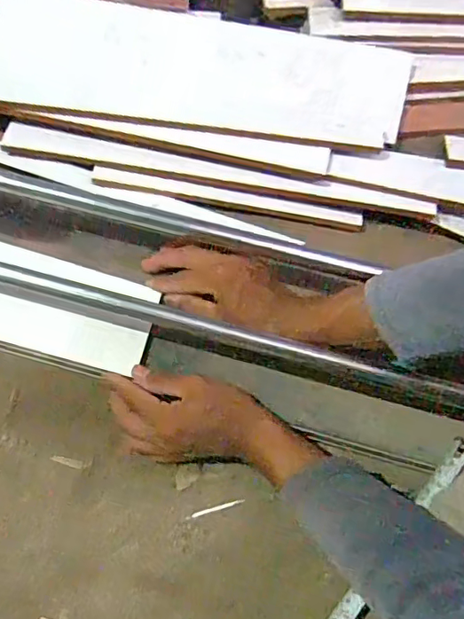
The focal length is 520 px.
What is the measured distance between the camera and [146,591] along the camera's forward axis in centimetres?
46.2

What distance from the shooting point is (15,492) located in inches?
19.03

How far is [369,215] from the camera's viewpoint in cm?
66.1

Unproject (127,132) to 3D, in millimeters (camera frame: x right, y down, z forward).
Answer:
(-128, -194, 629)

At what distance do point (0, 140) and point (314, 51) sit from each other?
0.40 metres

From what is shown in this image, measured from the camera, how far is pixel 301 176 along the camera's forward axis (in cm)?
64.1

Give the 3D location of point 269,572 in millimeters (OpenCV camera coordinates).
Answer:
(35, 261, 486)

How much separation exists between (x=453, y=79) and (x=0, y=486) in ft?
2.38

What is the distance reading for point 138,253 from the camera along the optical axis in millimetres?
565

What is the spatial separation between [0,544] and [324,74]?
67.1 cm

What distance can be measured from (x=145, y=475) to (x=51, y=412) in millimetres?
121

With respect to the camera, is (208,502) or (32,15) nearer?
(208,502)

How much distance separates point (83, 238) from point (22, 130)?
168mm

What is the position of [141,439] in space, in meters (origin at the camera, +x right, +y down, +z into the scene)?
(-0.091, 0.130, 0.486)

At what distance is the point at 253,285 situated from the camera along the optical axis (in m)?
0.51

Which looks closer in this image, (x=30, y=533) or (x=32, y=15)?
(x=30, y=533)

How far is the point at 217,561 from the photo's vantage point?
0.49m

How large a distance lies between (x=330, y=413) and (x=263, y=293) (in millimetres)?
138

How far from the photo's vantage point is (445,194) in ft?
2.28

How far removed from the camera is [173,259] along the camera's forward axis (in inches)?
21.52
